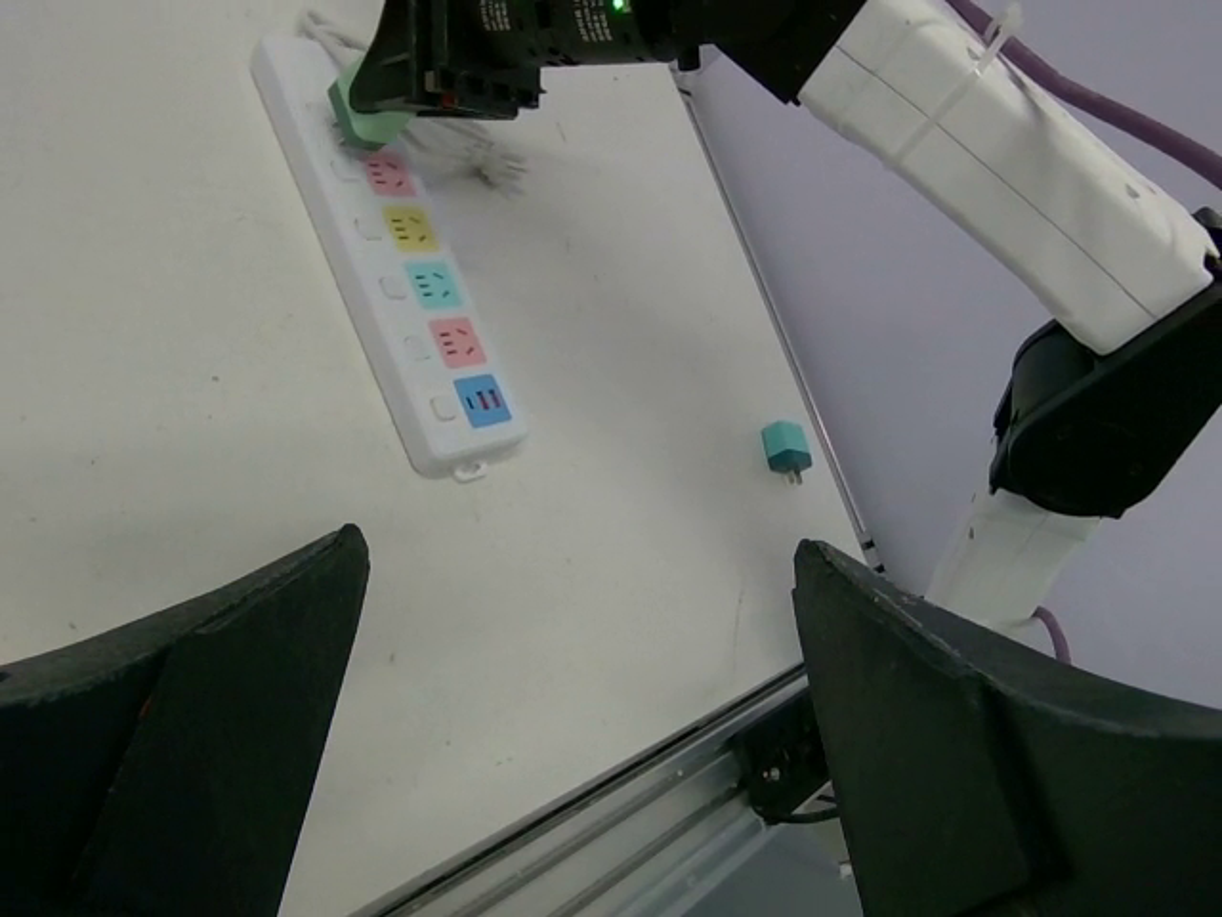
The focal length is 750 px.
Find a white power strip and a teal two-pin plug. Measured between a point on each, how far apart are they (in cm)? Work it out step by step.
White power strip: pixel (422, 333), depth: about 46.7 cm
Teal two-pin plug: pixel (367, 132), depth: about 45.6 cm
Gap across the image: about 12.6 cm
Depth gap = 46.7 - 45.6 = 1.1 cm
Distance = sqrt(gap across the image^2 + depth gap^2) = sqrt(12.6^2 + 1.1^2) = 12.6 cm
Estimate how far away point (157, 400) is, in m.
0.376
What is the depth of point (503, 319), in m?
0.559
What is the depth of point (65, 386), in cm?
35.1
